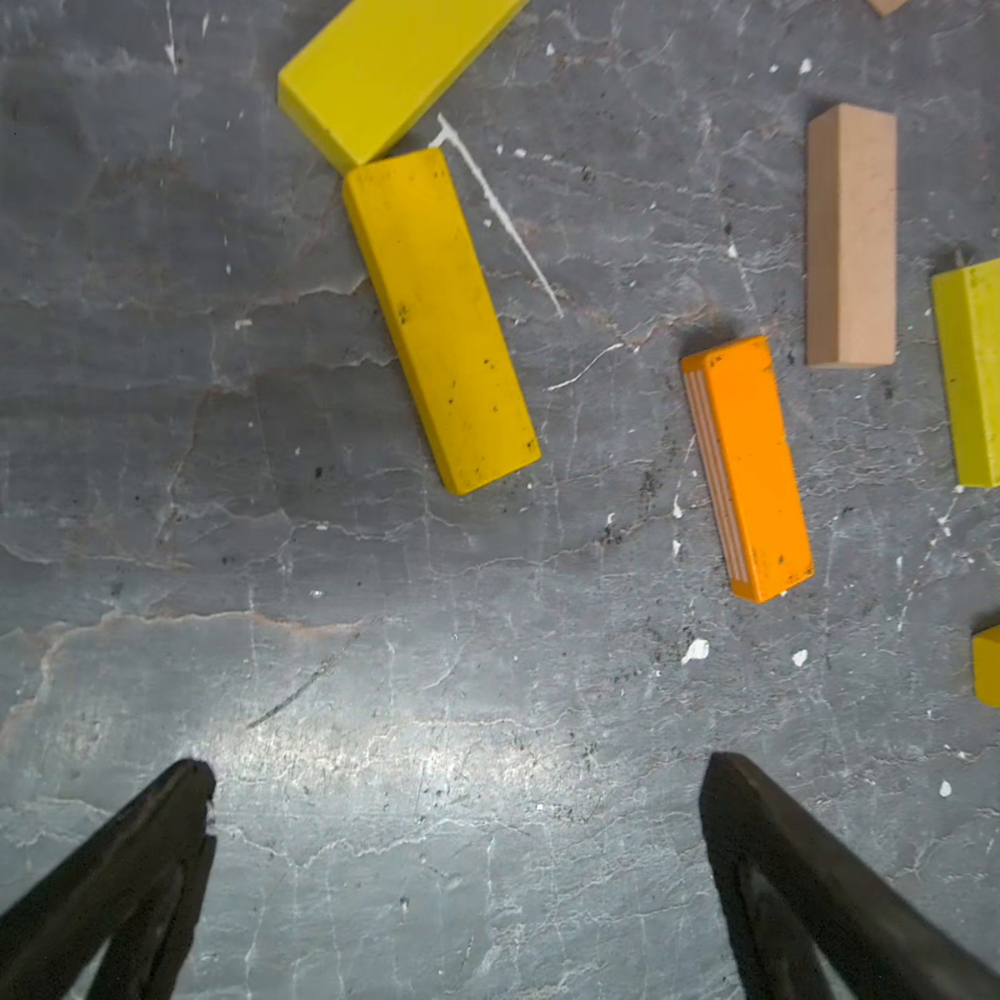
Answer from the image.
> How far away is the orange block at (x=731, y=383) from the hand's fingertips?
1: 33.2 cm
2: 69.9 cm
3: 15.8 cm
3: 15.8 cm
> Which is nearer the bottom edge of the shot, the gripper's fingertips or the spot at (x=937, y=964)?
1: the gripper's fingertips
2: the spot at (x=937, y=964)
2: the spot at (x=937, y=964)
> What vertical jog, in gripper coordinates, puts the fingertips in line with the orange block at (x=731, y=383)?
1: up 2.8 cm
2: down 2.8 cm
1: up 2.8 cm
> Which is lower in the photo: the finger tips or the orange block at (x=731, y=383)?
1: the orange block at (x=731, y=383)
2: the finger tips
2: the finger tips
